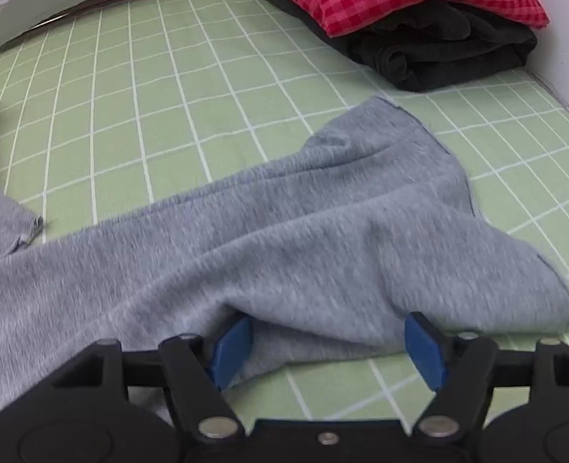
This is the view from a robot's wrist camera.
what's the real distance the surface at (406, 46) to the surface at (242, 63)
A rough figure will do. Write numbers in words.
Fourteen centimetres

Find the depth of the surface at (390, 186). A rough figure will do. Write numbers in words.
Twenty-two centimetres

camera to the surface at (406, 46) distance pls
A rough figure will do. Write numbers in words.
Twenty-six centimetres

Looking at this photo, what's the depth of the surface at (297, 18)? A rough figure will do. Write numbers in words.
Thirty-seven centimetres

